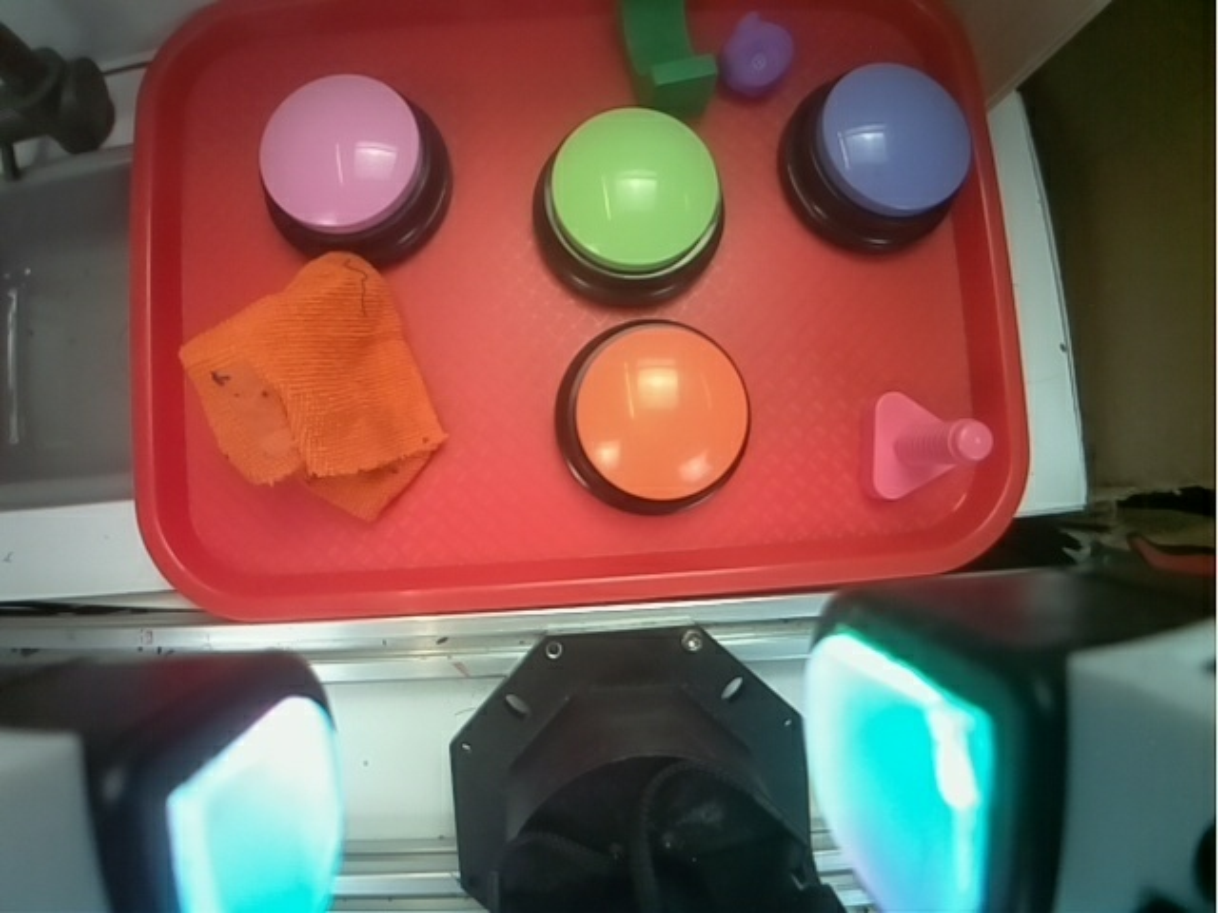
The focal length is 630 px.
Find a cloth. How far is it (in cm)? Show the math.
Location: (316, 390)
Edge pixels: (259, 299), (390, 500)
Span in pixels = sqrt((390 - 259)^2 + (500 - 299)^2) = 240 px
Real span: about 9.6 cm
Distance = focal length * real span / span in pixels = 630 * 9.6 / 240 = 25.2 cm
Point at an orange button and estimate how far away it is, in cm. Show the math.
Location: (657, 409)
Edge pixels: (577, 473), (730, 359)
Span in pixels = sqrt((730 - 577)^2 + (473 - 359)^2) = 191 px
Real span: about 8.0 cm
Distance = focal length * real span / span in pixels = 630 * 8.0 / 191 = 26.4 cm
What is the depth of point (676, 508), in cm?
27.8
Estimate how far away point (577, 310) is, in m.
0.29
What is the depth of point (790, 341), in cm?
29.1
